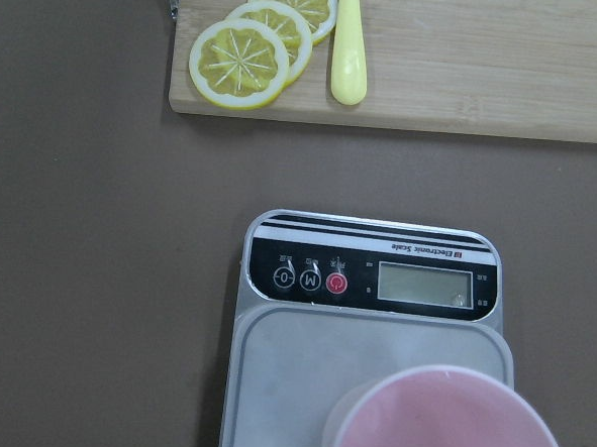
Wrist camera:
Question: What is the distance between the cup at (446, 422) and pixel (488, 42), measured point to point (metres)? Leave out the unit.
Answer: 0.239

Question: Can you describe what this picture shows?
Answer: A pink, round, open-topped object is over a grey electronic scale on a dark surface, with a wooden board holding lemon slices and a yellow-handled utensil behind it.

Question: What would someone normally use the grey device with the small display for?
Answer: Weighing things, such as ingredients.

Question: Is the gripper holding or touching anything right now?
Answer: No gripper fingers can be clearly seen, so I can't tell whether it is holding or touching anything.

